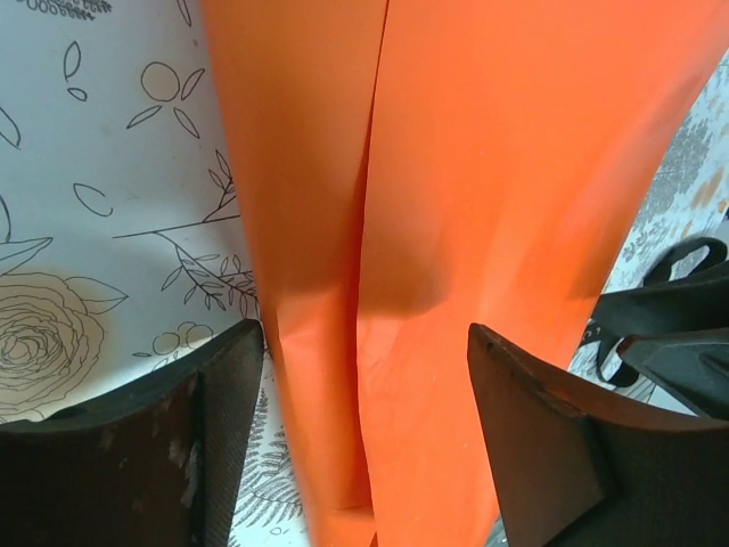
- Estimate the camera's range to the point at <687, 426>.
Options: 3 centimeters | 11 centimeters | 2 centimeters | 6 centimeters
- 6 centimeters
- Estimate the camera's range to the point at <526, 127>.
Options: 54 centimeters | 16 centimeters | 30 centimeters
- 16 centimeters
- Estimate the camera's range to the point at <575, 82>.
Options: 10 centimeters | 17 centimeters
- 17 centimeters
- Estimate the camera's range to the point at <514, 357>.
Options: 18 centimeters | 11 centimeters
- 11 centimeters
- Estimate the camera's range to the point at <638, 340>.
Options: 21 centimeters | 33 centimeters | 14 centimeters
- 21 centimeters
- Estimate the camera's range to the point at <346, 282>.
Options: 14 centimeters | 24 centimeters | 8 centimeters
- 14 centimeters
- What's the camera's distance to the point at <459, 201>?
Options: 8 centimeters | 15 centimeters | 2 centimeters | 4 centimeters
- 15 centimeters
